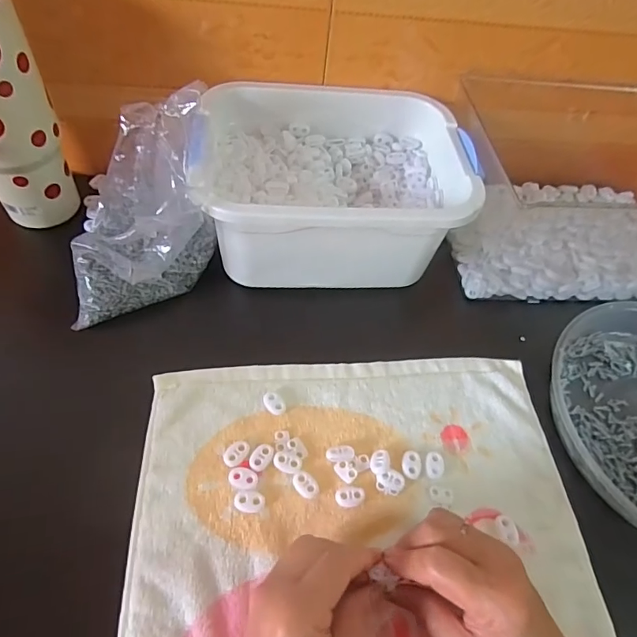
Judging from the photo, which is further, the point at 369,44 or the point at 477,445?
the point at 369,44

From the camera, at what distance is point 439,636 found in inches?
10.78

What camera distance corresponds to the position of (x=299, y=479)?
0.349m

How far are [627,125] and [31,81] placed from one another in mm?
626

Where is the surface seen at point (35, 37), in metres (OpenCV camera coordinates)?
(-0.268, -0.266, 0.429)

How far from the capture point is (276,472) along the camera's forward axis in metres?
0.355

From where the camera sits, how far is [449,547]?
10.81 inches

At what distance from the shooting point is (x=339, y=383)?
40.7 cm

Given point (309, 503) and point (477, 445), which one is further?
point (477, 445)

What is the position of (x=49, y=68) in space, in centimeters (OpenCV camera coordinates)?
(-27.1, -25.2, 45.7)

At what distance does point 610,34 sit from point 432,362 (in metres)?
0.370

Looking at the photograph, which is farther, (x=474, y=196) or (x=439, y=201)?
(x=439, y=201)

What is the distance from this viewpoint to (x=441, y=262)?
0.497 m

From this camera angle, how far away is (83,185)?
0.512m

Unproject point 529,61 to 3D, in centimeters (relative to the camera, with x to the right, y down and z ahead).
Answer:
(21.7, -26.6, 46.9)

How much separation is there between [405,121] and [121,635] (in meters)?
0.515

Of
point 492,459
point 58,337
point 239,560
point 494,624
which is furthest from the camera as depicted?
point 58,337

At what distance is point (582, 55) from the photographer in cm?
46.5

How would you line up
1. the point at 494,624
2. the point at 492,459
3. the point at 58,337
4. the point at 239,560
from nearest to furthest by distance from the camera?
the point at 494,624 < the point at 239,560 < the point at 492,459 < the point at 58,337

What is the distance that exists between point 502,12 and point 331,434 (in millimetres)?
420

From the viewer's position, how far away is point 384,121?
500mm

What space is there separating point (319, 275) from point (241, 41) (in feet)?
0.765

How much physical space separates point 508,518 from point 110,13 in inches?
21.66
